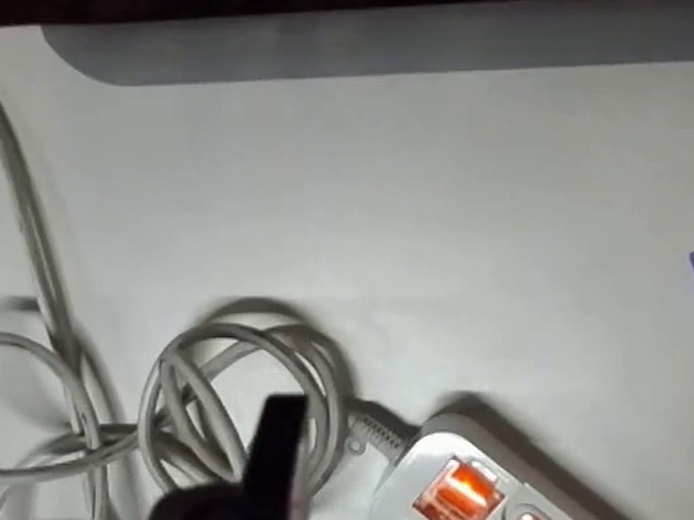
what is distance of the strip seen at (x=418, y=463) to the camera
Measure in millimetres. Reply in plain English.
The strip seen at (x=418, y=463) sits about 464 millimetres away.
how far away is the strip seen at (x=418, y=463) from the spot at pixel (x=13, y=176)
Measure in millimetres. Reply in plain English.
That's roughly 276 millimetres.
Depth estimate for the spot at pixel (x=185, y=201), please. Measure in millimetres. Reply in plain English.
Its depth is about 522 millimetres.
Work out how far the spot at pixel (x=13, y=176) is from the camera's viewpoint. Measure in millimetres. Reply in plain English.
Estimated at 538 millimetres.
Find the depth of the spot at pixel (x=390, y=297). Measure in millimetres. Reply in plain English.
Approximately 502 millimetres.
